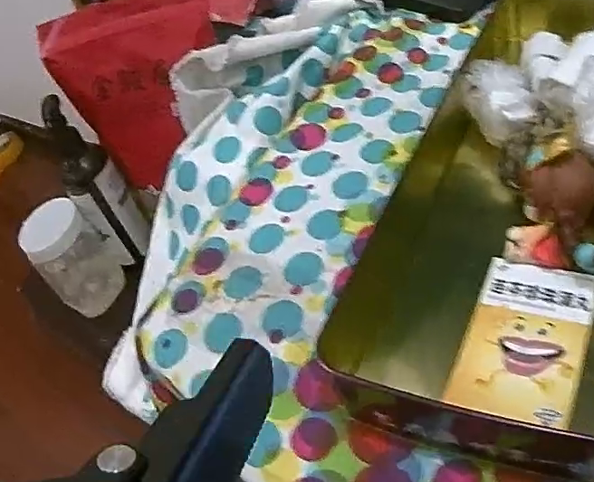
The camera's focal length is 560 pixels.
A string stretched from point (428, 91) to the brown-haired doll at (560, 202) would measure 19.9 cm.
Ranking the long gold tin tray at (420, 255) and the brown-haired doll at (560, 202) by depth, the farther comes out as the long gold tin tray.
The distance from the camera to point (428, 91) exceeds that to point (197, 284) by 6.2 cm.
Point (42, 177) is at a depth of 164.3 cm.
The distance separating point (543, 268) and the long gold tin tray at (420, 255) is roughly 7.8 cm.
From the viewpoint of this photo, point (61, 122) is 46.6 cm away.
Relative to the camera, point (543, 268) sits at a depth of 23.3 cm.
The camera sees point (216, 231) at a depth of 36.2 cm.
